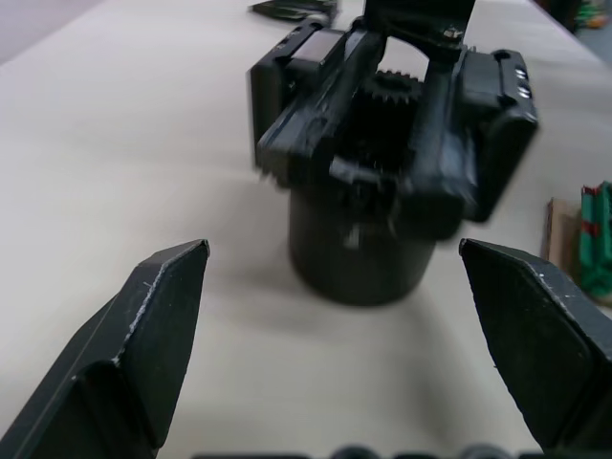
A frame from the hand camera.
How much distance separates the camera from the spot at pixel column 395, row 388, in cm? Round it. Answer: 10 cm
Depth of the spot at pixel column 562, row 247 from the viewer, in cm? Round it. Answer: 14 cm
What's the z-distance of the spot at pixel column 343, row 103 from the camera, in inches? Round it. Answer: 3 in
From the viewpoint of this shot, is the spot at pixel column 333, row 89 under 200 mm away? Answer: Yep
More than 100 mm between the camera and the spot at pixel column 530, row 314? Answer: Nope
